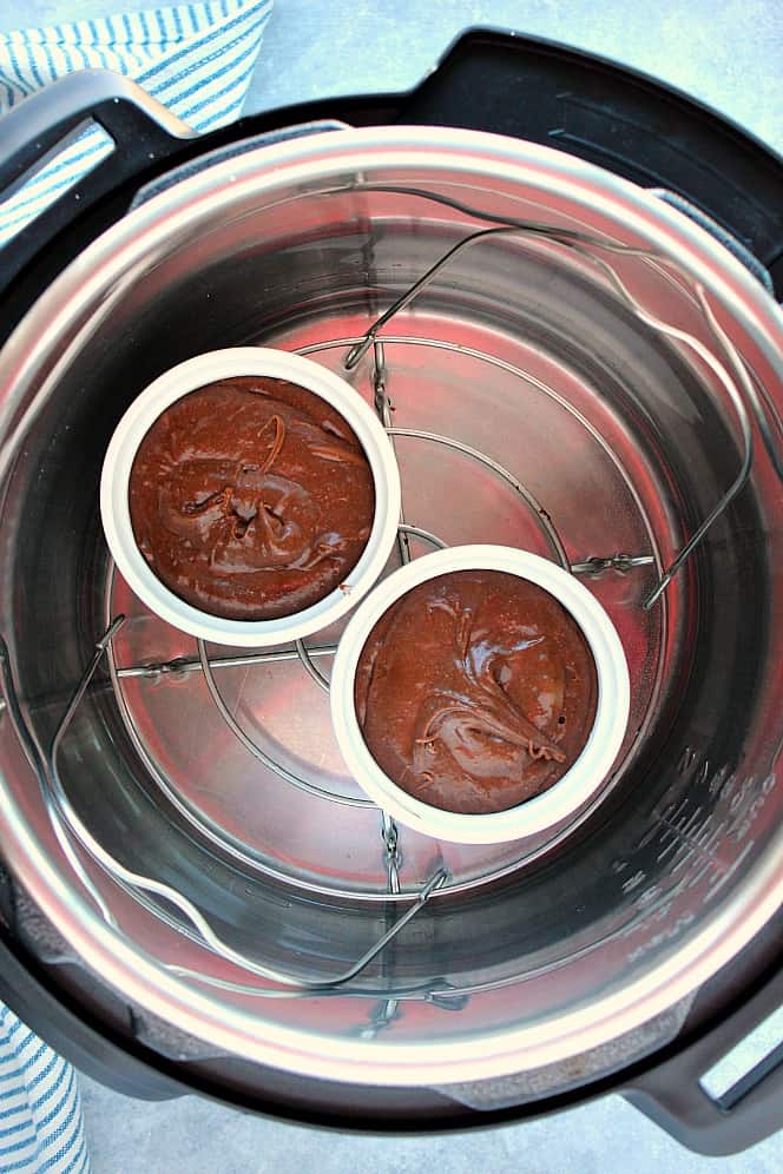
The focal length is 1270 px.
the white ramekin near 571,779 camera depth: 383 millimetres
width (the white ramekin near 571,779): 90 millimetres
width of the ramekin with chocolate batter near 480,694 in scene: 90 millimetres
